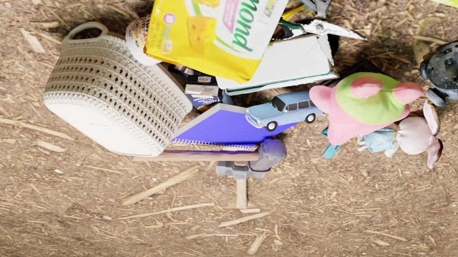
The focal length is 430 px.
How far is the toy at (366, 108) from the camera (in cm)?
77.1
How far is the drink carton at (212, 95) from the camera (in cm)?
81.8
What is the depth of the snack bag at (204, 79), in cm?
79.6
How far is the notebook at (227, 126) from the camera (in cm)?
89.8
